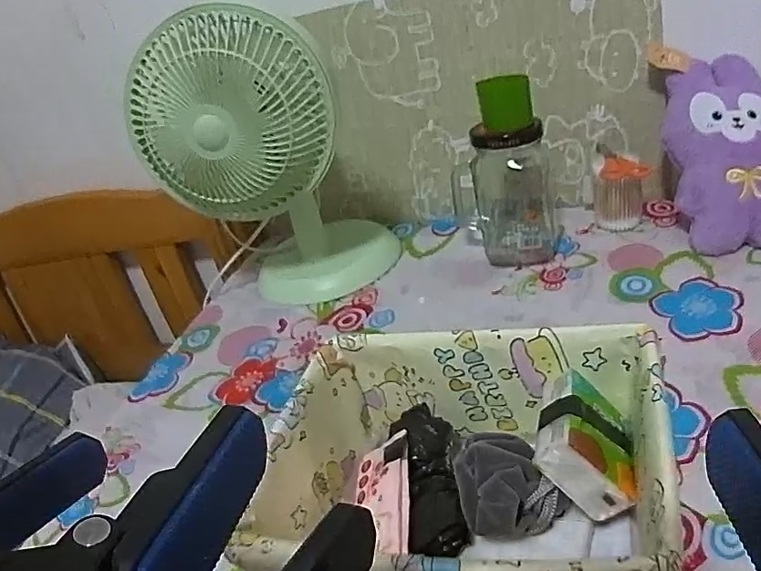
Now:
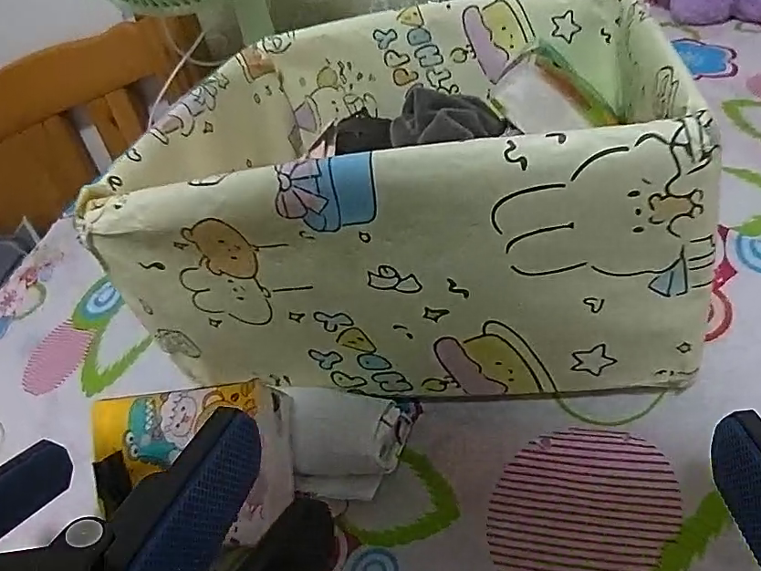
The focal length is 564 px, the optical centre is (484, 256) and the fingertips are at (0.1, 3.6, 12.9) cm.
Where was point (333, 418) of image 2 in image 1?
out of view
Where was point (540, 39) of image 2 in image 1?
[572, 369]
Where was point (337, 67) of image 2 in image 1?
[402, 369]
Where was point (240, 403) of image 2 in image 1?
out of view
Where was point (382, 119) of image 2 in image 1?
[439, 421]
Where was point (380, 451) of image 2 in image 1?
out of view
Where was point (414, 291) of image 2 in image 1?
out of view
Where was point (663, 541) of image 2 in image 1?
out of view
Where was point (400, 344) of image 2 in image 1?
out of view
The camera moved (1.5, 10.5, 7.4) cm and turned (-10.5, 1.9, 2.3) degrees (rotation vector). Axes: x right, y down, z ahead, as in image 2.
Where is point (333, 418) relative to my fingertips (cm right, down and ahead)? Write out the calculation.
Same point in image 1: out of view, so can't triangulate
Depth by eye ≈ 17.6 cm
Right of the camera ≈ -5.0 cm
Down from the camera ≈ 5.3 cm
Offset = (right, down, depth) - fingertips = (-5.0, 5.3, 17.6) - (0.1, 3.6, 12.9) = (-5.1, 1.7, 4.7) cm
Would the fingertips close on that exact spot? no
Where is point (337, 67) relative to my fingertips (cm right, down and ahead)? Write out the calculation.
Same point in image 1: (402, 369)
Lens distortion: too large to triangulate
Depth by eye ≈ 26.6 cm
Right of the camera ≈ -7.4 cm
Down from the camera ≈ -9.6 cm
Offset = (right, down, depth) - fingertips = (-7.4, -9.6, 26.6) - (0.1, 3.6, 12.9) = (-7.5, -13.2, 13.7) cm
Would the fingertips close on that exact spot? no
